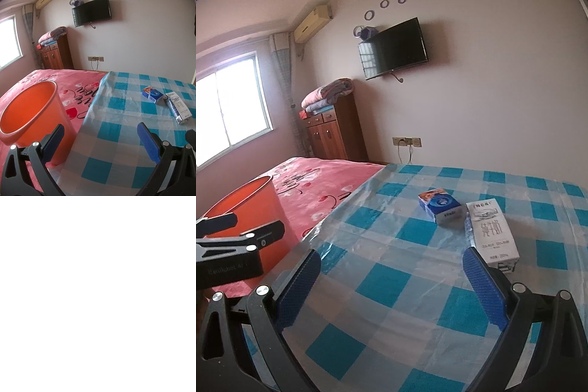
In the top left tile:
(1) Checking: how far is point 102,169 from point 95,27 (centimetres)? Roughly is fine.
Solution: 173 cm.
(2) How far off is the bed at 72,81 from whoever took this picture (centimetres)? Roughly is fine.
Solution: 70 cm.
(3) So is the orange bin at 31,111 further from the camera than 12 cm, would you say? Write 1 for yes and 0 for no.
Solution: 1
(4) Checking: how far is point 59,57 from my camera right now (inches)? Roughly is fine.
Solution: 67 in.
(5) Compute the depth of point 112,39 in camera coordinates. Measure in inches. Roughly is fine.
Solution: 50 in.
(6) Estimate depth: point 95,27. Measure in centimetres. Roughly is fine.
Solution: 124 cm.
